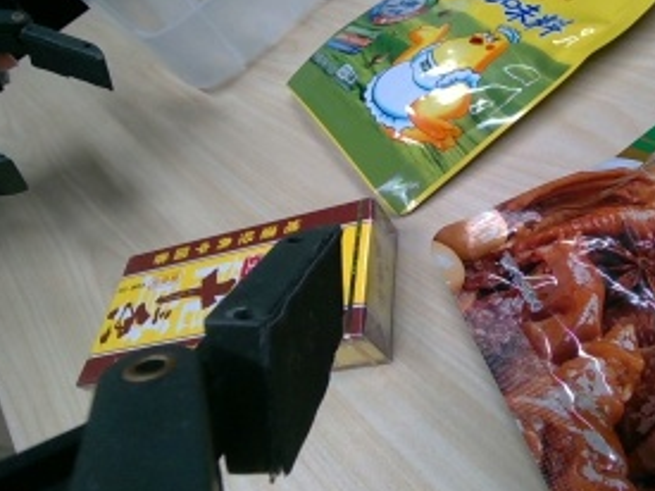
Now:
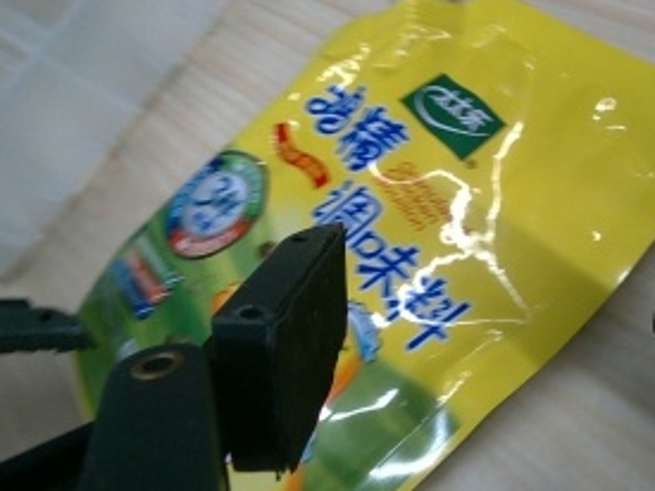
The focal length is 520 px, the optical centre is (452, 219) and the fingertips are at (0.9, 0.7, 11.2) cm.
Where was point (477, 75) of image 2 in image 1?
out of view
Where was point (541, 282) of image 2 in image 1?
[616, 8]
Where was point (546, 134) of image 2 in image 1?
out of view
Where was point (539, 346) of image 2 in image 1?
[616, 29]
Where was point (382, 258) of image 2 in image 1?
[519, 9]
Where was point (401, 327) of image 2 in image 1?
[534, 30]
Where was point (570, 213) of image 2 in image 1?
out of view
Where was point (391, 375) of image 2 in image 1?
[530, 48]
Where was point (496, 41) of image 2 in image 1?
out of view
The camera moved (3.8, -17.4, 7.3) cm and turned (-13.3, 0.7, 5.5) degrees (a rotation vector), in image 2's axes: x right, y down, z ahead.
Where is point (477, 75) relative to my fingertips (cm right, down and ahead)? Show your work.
In image 1: out of view, so can't triangulate
Depth by eye ≈ 16.9 cm
Right of the camera = (x - centre x) * depth / focal length = (477 - 452) * 16.9 / 520 = 0.8 cm
Down from the camera = (y - centre y) * depth / focal length = (75 - 219) * 16.9 / 520 = -4.7 cm
Offset = (right, down, depth) - fingertips = (0.8, -4.7, 16.9) - (0.9, 0.7, 11.2) = (-0.1, -5.4, 5.7) cm
Between the fingers? no
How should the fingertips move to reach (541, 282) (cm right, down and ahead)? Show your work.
In image 1: (616, 8)
Lens distortion: small
Without the rotation = (616, 8) rotated by (13.3, -0.7, -5.5) degrees = (601, -167)
Parallax in y = -167 - 282 = -449 px
Pixels from centre = -167 - 219 = -386 px
Depth = (focal length * move down - pixels from centre * move ahead) / parallax = (520 * (-17.4) - (-386) * 7.3) / (-449) = (-9048 - (-2817.8)) / (-449) = -6230.2 / (-449) = 13.9 cm
Right of the camera = (x - centre x) * depth / focal length = (541 - 452) * 13.9 / 520 = 2.4 cm
Down from the camera = (y - centre y) * depth / focal length = (282 - 219) * 13.9 / 520 = 1.7 cm
Offset = (right, down, depth) - fingertips = (2.4, 1.7, 13.9) - (0.9, 0.7, 11.2) = (1.5, 1.0, 2.7) cm
Between the fingers? no
